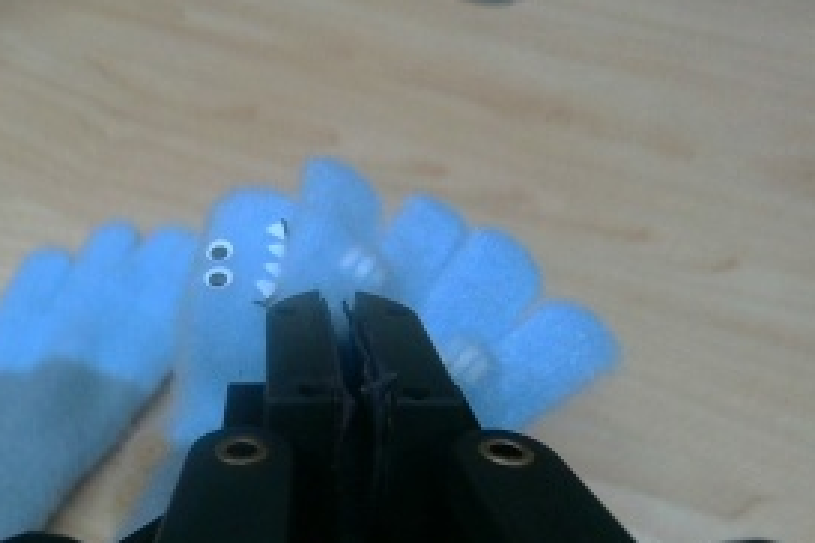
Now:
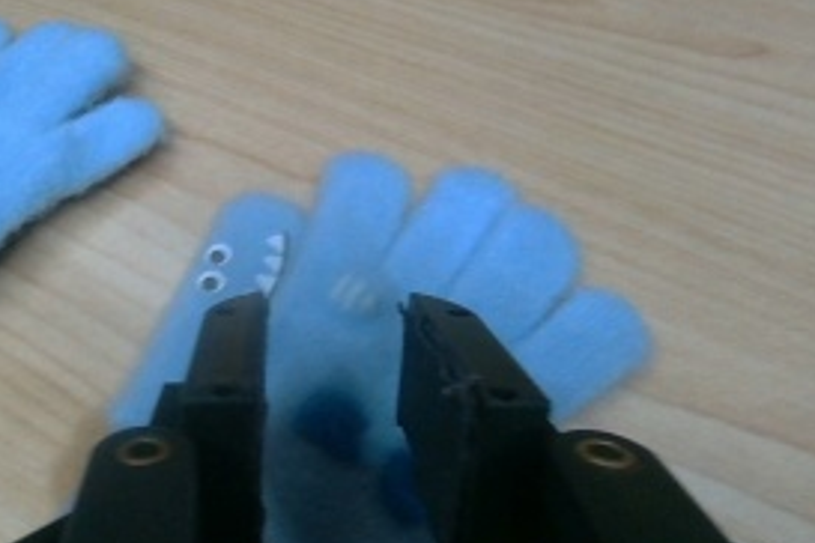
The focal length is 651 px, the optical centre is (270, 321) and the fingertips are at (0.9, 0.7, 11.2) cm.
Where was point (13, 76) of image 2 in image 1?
[148, 268]
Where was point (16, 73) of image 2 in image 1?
[149, 266]
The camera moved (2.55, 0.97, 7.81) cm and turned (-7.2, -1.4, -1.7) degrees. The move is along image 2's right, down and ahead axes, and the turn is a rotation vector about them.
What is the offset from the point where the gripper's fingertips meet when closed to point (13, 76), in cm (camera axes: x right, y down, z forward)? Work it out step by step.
In image 1: (148, 268)
Lens distortion: small
With the camera's turn undone = (148, 268) rotated by (7.2, 1.4, 1.7) degrees = (165, 181)
Shift in x = 165 - 13 = 152 px
Pixels from centre = 165 - 270 = -105 px
Depth = (focal length * move right - pixels from centre * move ahead) / shift = (651 * 2.55 - (-105) * 7.81) / 152 = (1660.05 - (-820.05)) / 152 = 2480.1 / 152 = 16.3 cm
Right of the camera = (x - centre x) * depth / focal length = (13 - 270) * 16.3 / 651 = -6.4 cm
Down from the camera = (y - centre y) * depth / focal length = (76 - 321) * 16.3 / 651 = -6.1 cm
From the fingertips = (right, down, depth) - fingertips = (-6.4, -6.1, 16.3) - (0.9, 0.7, 11.2) = (-7.3, -6.8, 5.1) cm
Between the fingers? no
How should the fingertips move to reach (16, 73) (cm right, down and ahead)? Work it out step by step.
In image 1: (149, 266)
Lens distortion: small
With the camera's turn undone = (149, 266) rotated by (7.2, 1.4, 1.7) degrees = (166, 179)
Shift in x = 166 - 16 = 150 px
Pixels from centre = 166 - 270 = -104 px
Depth = (focal length * move right - pixels from centre * move ahead) / shift = (651 * 2.55 - (-104) * 7.81) / 150 = (1660.05 - (-812.24)) / 150 = 2472.29 / 150 = 16.5 cm
Right of the camera = (x - centre x) * depth / focal length = (16 - 270) * 16.5 / 651 = -6.4 cm
Down from the camera = (y - centre y) * depth / focal length = (73 - 321) * 16.5 / 651 = -6.3 cm
From the fingertips = (right, down, depth) - fingertips = (-6.4, -6.3, 16.5) - (0.9, 0.7, 11.2) = (-7.3, -7.0, 5.3) cm
Between the fingers? no
